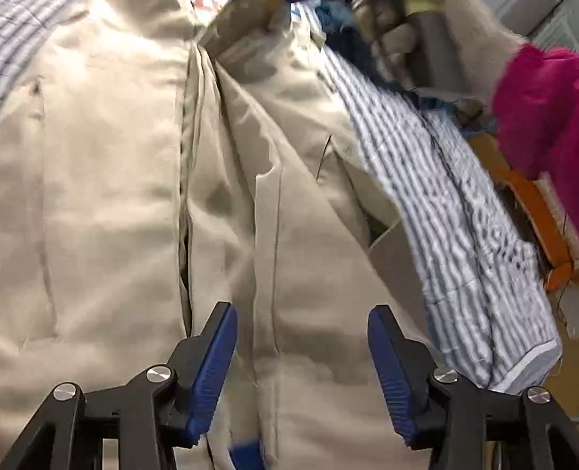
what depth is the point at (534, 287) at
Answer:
16.2 in
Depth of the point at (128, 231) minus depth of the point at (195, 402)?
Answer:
3.2 in
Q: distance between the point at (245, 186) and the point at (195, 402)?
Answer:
5.9 in
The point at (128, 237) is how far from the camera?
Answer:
6.0 in
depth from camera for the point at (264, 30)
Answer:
11.1 in
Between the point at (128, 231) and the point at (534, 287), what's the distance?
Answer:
21.5 in
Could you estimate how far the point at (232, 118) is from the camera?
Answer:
8.7 in
